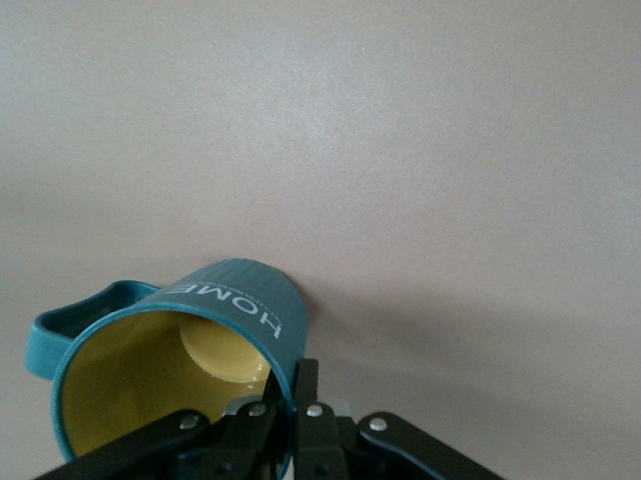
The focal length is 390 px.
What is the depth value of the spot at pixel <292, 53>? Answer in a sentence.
The range from the camera to the spot at pixel <292, 53> is 21.5 cm.

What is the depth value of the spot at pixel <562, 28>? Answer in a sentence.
The range from the camera to the spot at pixel <562, 28> is 19.9 cm.

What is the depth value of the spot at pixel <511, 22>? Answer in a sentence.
The range from the camera to the spot at pixel <511, 22> is 20.1 cm.

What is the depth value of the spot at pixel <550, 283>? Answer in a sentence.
The range from the camera to the spot at pixel <550, 283> is 20.7 cm.

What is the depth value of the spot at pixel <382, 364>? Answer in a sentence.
The range from the camera to the spot at pixel <382, 364> is 22.0 cm.

